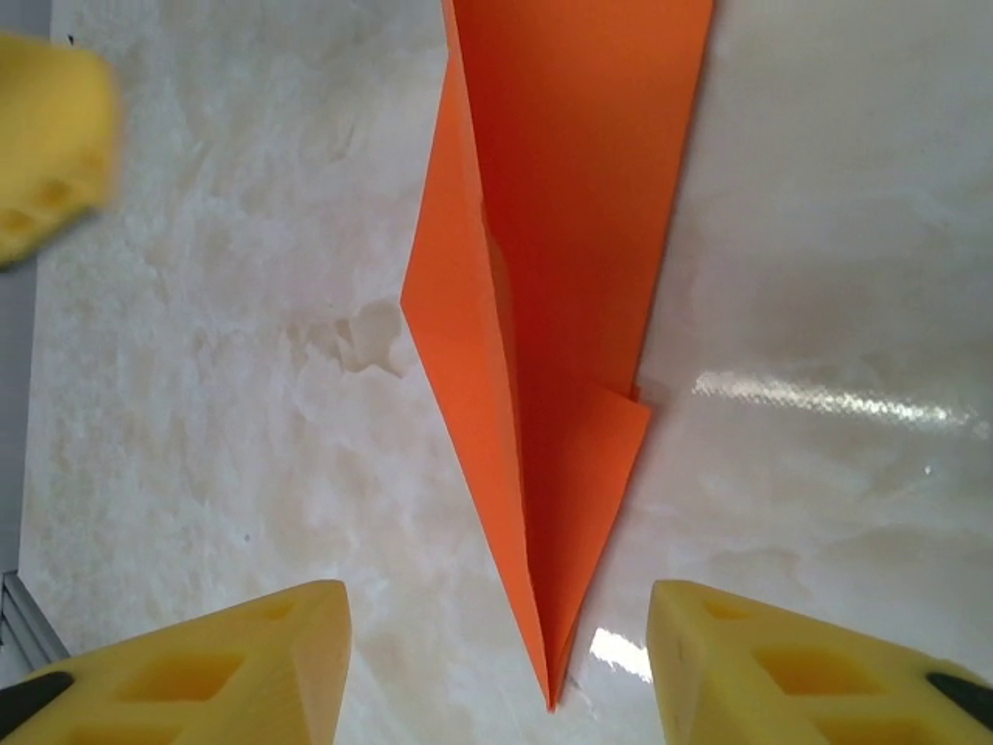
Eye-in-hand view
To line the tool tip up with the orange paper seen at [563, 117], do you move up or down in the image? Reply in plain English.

It has to go up to point at the orange paper.

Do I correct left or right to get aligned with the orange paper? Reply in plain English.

Looks like right.

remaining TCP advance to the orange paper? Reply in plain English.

4.4 inches in the pointing direction.

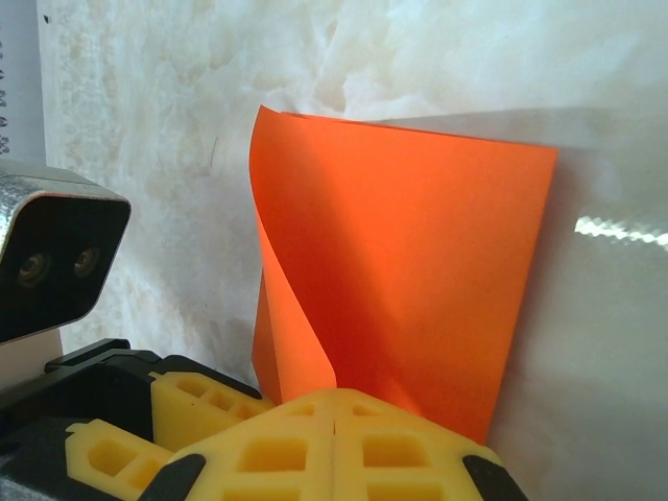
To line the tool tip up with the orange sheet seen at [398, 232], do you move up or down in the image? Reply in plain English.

It has to go up to point at the orange sheet.

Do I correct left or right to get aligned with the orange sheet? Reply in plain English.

Looks like right.

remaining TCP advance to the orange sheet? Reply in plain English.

0.8 inches in the pointing direction.

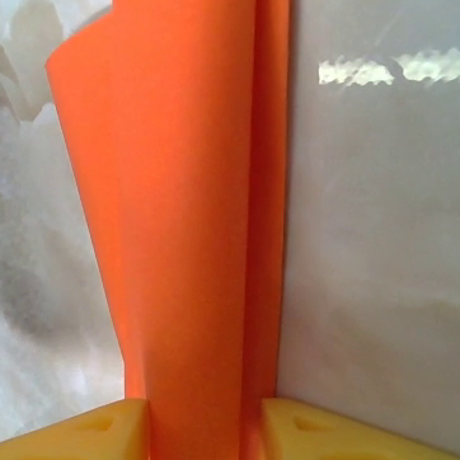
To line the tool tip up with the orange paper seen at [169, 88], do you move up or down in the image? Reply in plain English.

It has to go up to point at the orange paper.

